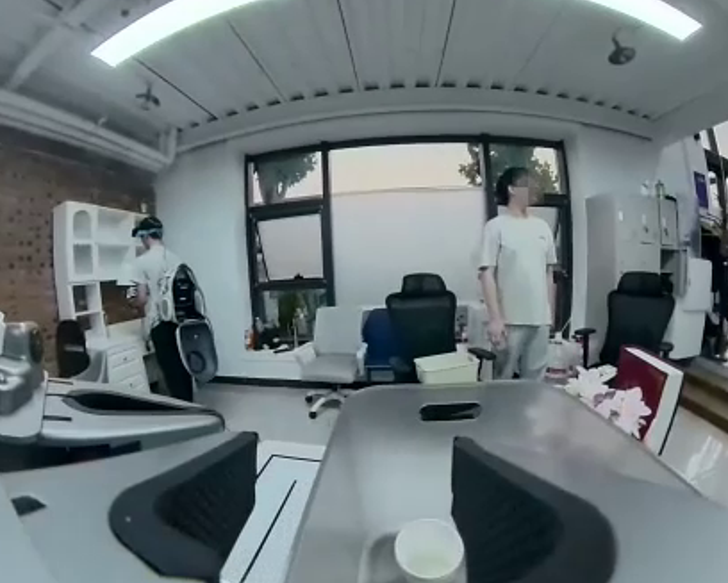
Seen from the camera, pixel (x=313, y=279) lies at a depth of 284.6 centimeters.
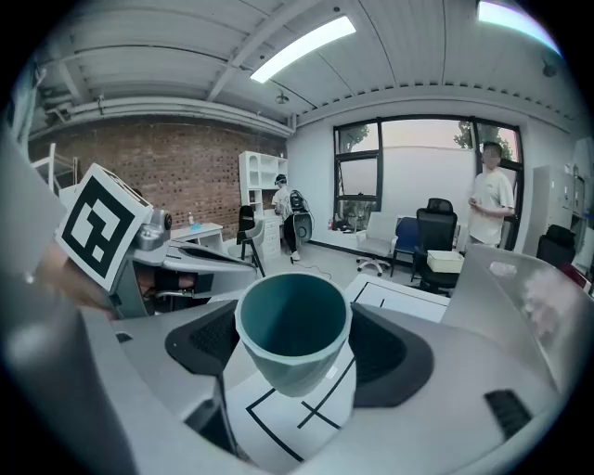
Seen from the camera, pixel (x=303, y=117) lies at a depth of 243.4 centimeters.
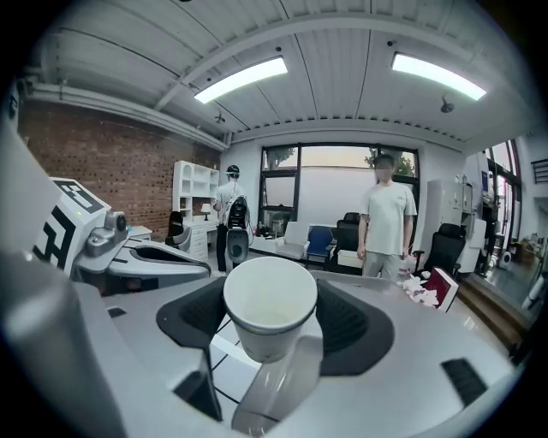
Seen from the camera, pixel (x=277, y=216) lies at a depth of 301.9 centimeters.
